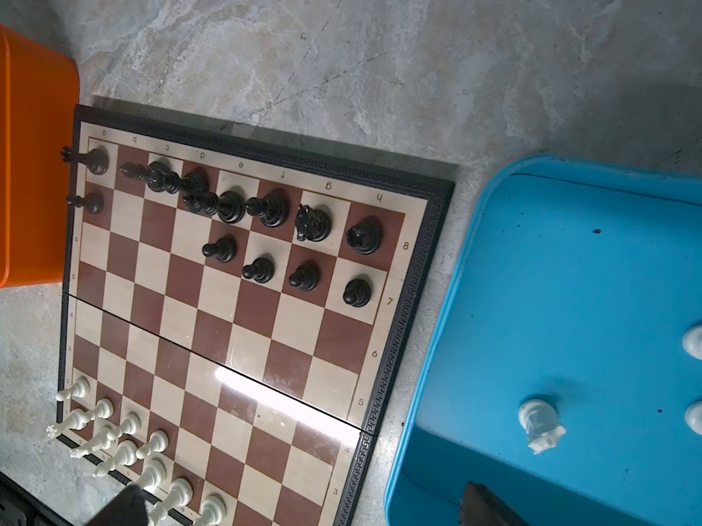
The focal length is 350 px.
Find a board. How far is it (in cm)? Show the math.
Position in the image: (251, 367)
Edges: (187, 524), (265, 145)
Size in pixels = sqrt((265 - 187)**2 + (524 - 145)**2) = 387 px
Real size ~ 28.2 cm
Distance = focal length * real size / size in pixels = 350 * 28.2 / 387 = 25.5 cm
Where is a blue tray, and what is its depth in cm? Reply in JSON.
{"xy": [607, 256], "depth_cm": 17.5}
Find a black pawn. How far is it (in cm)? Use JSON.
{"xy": [356, 291], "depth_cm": 19.5}
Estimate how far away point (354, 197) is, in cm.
20.5
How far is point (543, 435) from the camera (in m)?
0.171
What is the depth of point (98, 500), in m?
0.359
